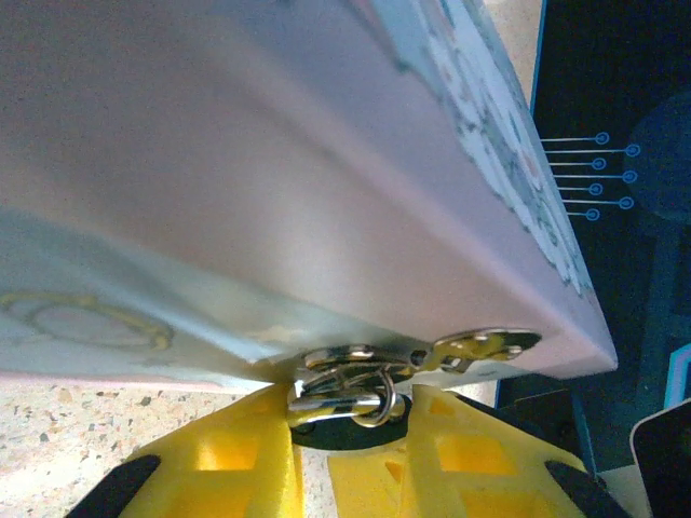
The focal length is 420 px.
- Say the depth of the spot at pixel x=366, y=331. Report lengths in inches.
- From the viewpoint of this photo, the spot at pixel x=366, y=331 is 2.8 in away.
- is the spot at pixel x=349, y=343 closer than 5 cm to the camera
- no
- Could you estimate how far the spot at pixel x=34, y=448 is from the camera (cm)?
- Measured from the camera, the spot at pixel x=34, y=448 is 11.8 cm away.
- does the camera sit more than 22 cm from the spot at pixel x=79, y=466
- no
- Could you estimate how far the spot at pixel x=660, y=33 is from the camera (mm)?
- Measured from the camera, the spot at pixel x=660, y=33 is 570 mm away.
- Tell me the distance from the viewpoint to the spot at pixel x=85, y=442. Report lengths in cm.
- The distance from the camera to the spot at pixel x=85, y=442 is 13.0 cm.
